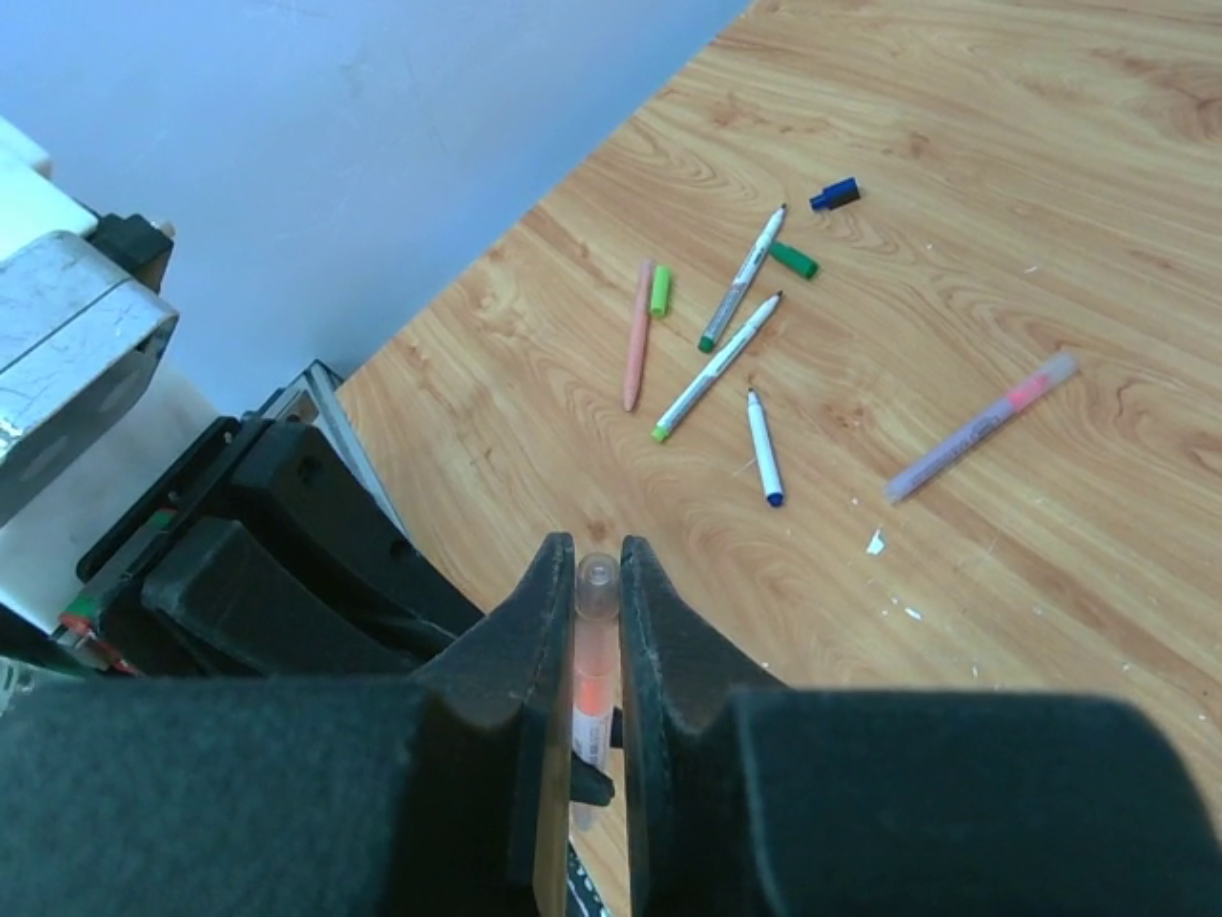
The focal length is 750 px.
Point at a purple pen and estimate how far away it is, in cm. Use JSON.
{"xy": [1062, 363], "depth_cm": 38.8}
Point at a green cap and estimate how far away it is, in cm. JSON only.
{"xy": [804, 266], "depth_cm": 50.4}
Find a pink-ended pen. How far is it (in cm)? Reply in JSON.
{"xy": [638, 335], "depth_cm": 54.7}
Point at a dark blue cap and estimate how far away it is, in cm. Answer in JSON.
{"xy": [842, 191], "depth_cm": 51.7}
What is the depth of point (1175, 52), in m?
0.458
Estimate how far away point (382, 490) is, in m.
0.606
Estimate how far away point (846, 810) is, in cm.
3.1
